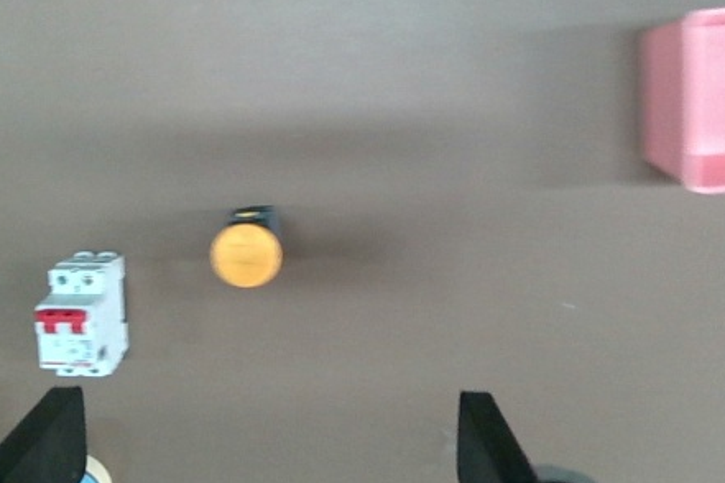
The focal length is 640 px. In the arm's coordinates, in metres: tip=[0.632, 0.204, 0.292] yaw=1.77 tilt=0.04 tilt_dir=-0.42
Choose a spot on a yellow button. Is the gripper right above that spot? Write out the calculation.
Yellow button: at (245, 257)
Going straight down, the gripper lands at: (309, 200)
Error right in the image ≈ -0.036 m
Error up in the image ≈ -0.020 m
Image right, in the arm's axes = (cos(yaw), sin(yaw)) = (cos(1.77), sin(1.77)) = (-0.198, 0.980)
Image up, in the arm's axes = (-sin(yaw), cos(yaw)) = (-0.980, -0.198)
Move = error right × image right + error up × image up = -0.036 × (-0.198, 0.980) + (-0.020) × (-0.980, -0.198) = (0.027, -0.031) m
New position = tip + move = (0.632, 0.204) + (0.027, -0.031) = (0.659, 0.173) m
Length of the move = √(0.027² + (-0.031)²) = 0.041 m
Lined up (within 0.02 m)? 0.041 ≥ 0.02, so no
